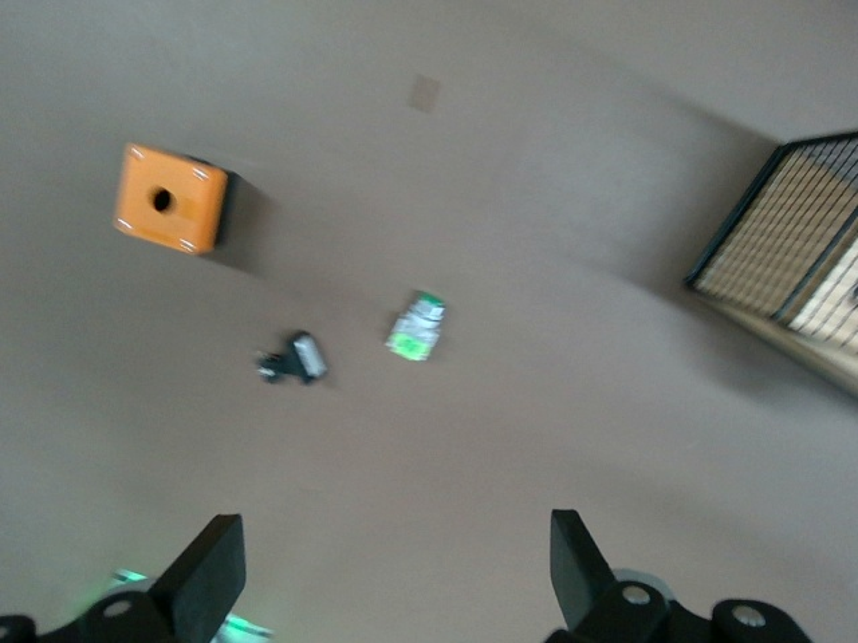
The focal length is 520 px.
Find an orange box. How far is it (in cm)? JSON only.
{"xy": [170, 194], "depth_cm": 46.0}
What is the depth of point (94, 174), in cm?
50.9
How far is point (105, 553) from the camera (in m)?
0.627
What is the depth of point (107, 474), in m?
0.597
